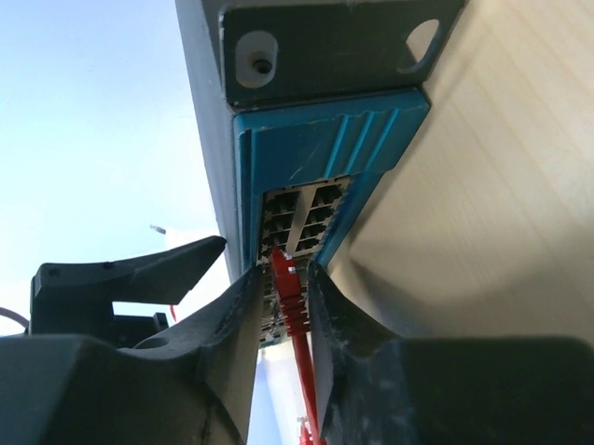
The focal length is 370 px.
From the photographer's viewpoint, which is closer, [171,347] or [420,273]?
[171,347]

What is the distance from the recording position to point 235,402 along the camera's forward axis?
9.0 cm

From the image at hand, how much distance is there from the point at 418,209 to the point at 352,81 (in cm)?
3.5

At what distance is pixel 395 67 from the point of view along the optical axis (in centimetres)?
7.1

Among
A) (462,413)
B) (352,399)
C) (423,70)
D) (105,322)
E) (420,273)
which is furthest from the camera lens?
(105,322)

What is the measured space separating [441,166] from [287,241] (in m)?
0.064

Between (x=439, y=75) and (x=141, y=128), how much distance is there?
2.083 ft

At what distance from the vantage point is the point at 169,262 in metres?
0.267

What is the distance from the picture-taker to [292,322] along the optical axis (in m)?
0.137

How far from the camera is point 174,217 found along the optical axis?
921 mm

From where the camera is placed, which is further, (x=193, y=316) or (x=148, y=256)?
(x=148, y=256)

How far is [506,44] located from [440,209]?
0.035 meters

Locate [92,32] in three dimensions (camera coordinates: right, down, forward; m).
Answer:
(-0.253, -0.237, 0.455)

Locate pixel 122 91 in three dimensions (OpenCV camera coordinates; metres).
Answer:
(-0.259, -0.195, 0.546)

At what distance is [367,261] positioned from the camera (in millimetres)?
125

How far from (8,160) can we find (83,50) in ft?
0.843

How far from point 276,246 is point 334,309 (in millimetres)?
41

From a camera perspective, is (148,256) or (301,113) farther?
(148,256)

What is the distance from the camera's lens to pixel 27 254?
2.783 feet

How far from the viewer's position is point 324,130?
0.075 m

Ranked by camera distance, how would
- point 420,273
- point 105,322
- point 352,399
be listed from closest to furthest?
point 352,399
point 420,273
point 105,322

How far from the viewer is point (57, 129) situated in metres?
0.567

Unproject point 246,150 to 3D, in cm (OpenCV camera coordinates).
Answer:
(-1.0, -1.5, 7.4)
